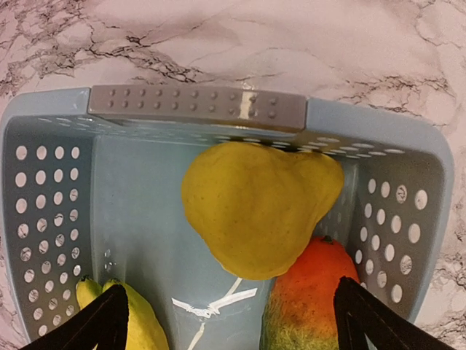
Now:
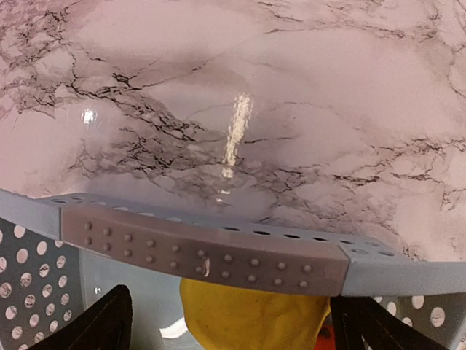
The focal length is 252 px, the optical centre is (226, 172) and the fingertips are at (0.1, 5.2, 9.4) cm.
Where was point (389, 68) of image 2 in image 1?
[358, 20]
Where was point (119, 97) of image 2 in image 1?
[131, 53]
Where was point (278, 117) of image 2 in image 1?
[263, 59]
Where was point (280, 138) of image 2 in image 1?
[266, 76]
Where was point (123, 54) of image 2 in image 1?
[134, 21]
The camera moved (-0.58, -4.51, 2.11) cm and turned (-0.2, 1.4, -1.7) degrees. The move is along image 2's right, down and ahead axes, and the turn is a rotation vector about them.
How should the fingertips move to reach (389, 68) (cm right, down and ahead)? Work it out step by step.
Match in image 1: (358, 20)
Lens distortion: too large to triangulate
Depth by eye ≈ 12.8 cm
Right of the camera ≈ 10.4 cm
Down from the camera ≈ -6.6 cm
From the fingertips = (right, down, depth) − fingertips = (10.4, -6.6, 12.8) − (0.1, 5.2, 9.4) = (10.3, -11.8, 3.4) cm
Between the fingers? no
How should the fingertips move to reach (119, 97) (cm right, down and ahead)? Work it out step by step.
Match in image 1: (131, 53)
Lens distortion: too large to triangulate
Depth by eye ≈ 14.4 cm
Right of the camera ≈ -6.8 cm
Down from the camera ≈ -4.8 cm
From the fingertips = (right, down, depth) − fingertips = (-6.8, -4.8, 14.4) − (0.1, 5.2, 9.4) = (-6.9, -10.0, 5.0) cm
Between the fingers? no
